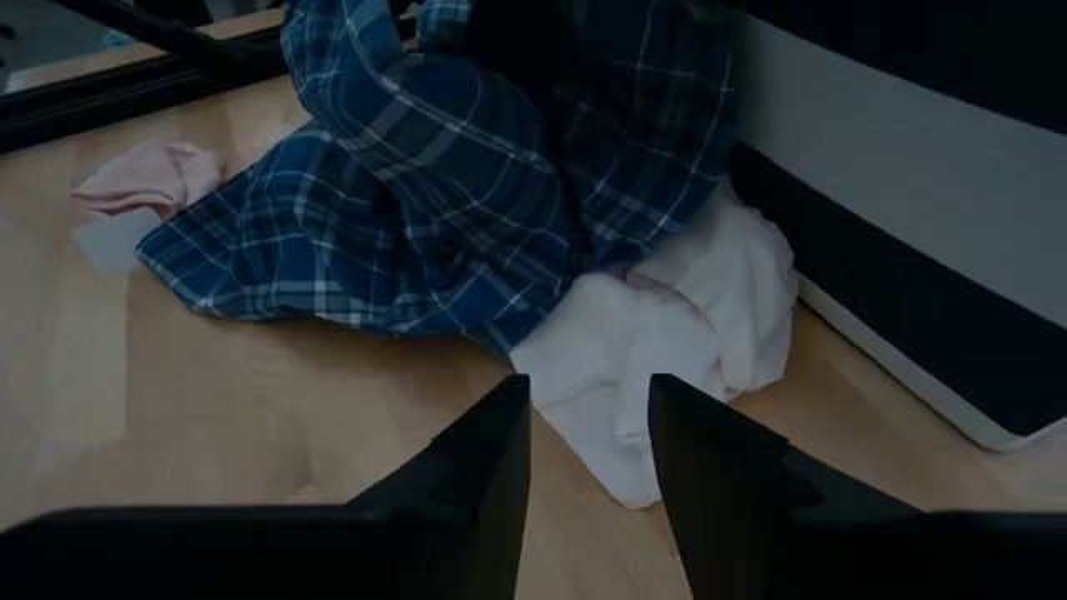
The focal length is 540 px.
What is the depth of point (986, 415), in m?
0.23
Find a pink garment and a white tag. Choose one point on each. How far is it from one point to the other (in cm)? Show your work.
Pink garment: at (160, 175), depth ≈ 39.0 cm
White tag: at (109, 239), depth ≈ 35.6 cm
Gap across the image ≈ 5.1 cm
Depth gap = 39.0 − 35.6 = 3.4 cm
Distance = √(gap across the image² + depth gap²) = √(5.1² + 3.4²) = 6.1 cm
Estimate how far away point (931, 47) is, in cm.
17.2
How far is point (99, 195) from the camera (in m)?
0.37
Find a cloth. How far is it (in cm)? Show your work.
Pixel: (691, 322)
Edges: (567, 439), (776, 230)
Apparent size = √((776 − 567)² + (439 − 230)²) = 296 px
Physical size ≈ 14.0 cm
Distance = focal length × physical size / apparent size = 540 × 14.0 / 296 = 25.5 cm
